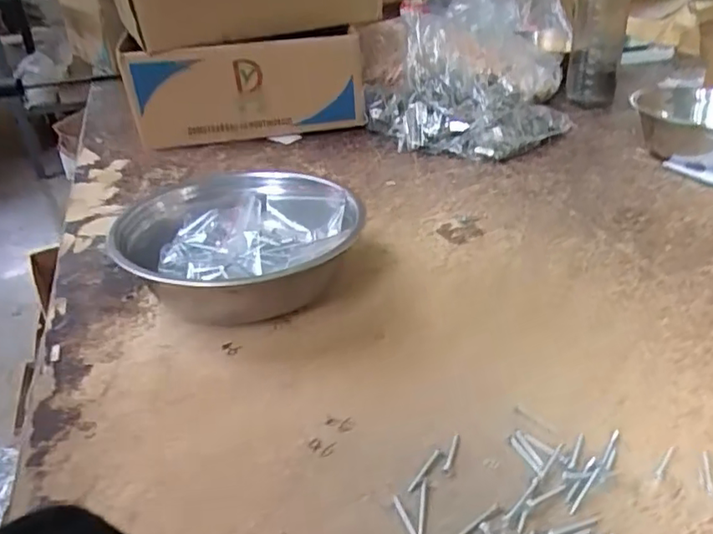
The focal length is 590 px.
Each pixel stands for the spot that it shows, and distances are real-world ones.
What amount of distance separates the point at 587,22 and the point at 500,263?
558mm

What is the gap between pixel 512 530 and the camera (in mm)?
313

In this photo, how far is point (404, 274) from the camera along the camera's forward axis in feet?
1.752

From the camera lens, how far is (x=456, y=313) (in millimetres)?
474

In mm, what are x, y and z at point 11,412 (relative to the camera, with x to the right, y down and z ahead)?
(-961, 406, 1750)

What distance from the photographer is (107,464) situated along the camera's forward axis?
373 millimetres

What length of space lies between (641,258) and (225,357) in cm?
38.8

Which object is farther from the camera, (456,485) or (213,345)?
(213,345)

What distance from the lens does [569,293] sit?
1.625ft

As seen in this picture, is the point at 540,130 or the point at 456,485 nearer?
the point at 456,485

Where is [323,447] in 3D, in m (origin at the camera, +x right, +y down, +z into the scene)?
(-0.020, 0.112, 0.372)

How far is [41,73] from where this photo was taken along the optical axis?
2.385 metres

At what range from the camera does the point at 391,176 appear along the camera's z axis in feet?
2.438

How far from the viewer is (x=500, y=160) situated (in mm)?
761

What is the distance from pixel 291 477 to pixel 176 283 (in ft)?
0.510

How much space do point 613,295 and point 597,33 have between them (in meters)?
0.601

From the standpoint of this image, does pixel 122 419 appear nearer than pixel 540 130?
Yes

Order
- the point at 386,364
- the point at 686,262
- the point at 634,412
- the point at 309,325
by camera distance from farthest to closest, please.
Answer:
the point at 686,262 → the point at 309,325 → the point at 386,364 → the point at 634,412

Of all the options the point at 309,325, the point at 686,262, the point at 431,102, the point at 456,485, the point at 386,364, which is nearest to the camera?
the point at 456,485

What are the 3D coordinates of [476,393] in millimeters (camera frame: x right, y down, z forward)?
(82, 86, 396)

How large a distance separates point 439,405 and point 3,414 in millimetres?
1774

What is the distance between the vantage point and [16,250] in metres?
2.292

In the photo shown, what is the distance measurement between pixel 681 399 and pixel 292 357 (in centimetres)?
27.8
